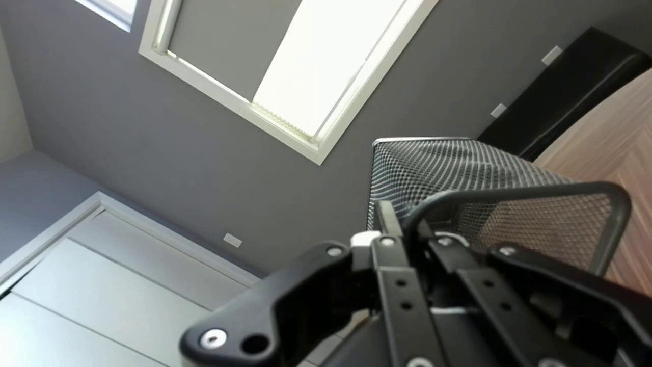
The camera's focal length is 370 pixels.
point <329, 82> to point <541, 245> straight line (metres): 2.01
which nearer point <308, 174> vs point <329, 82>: point <329, 82>
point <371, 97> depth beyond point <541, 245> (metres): 1.88
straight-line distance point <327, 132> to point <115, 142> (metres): 1.62
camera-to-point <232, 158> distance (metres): 2.55
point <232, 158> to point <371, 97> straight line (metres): 1.06
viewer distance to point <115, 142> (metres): 2.72
